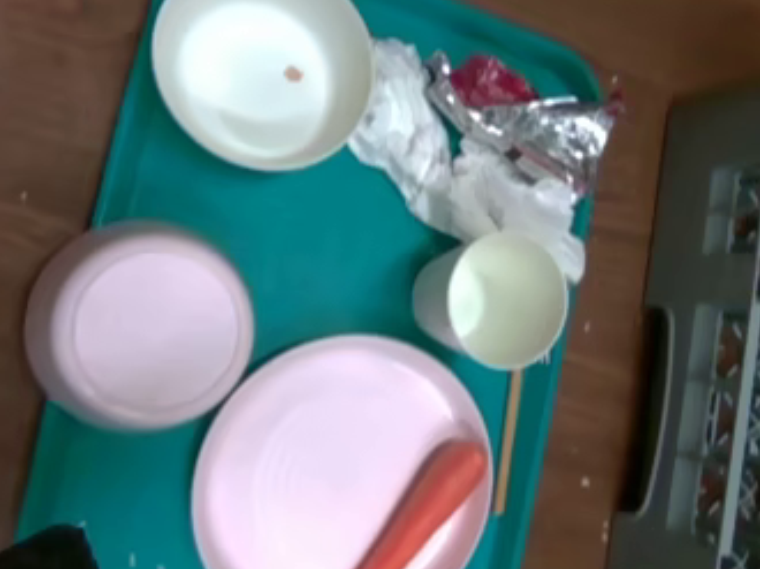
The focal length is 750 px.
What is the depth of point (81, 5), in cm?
41.3
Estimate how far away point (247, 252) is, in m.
0.445
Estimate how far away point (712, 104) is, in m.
0.530
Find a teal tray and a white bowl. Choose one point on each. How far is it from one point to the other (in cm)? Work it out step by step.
Teal tray: pixel (316, 229), depth ≈ 46.1 cm
White bowl: pixel (259, 47), depth ≈ 43.9 cm
Difference in the image plane ≈ 10.9 cm
Depth difference = 46.1 − 43.9 = 2.2 cm
Total distance = √(difference in the image plane² + depth difference²) = √(10.9² + 2.2²) = 11.1 cm
